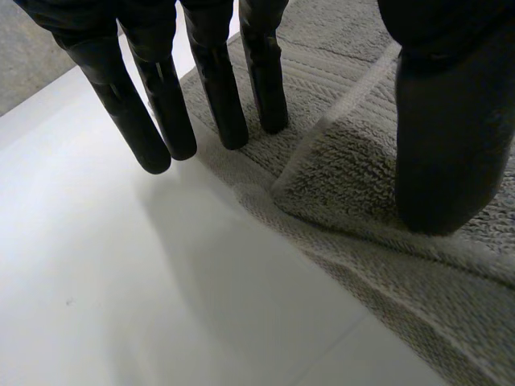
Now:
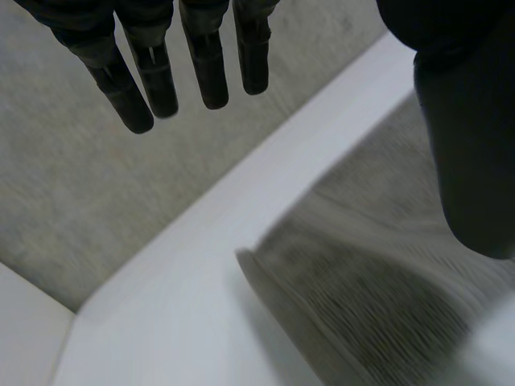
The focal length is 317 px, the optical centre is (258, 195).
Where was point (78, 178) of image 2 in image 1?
out of view
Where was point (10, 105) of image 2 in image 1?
out of view
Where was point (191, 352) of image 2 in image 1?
[61, 215]
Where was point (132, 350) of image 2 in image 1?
out of view
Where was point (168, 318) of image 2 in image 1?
[33, 182]
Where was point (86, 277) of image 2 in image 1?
out of view
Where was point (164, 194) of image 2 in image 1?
[36, 40]
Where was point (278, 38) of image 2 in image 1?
out of view
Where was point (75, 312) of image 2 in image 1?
out of view
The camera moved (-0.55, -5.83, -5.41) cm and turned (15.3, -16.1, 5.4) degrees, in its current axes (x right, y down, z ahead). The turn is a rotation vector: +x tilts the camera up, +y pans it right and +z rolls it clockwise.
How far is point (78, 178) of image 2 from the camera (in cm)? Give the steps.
In image 1: out of view, so can't triangulate
Estimated depth ≈ 54.5 cm
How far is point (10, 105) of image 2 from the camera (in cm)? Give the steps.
In image 1: out of view, so can't triangulate
Estimated depth ≈ 49.0 cm
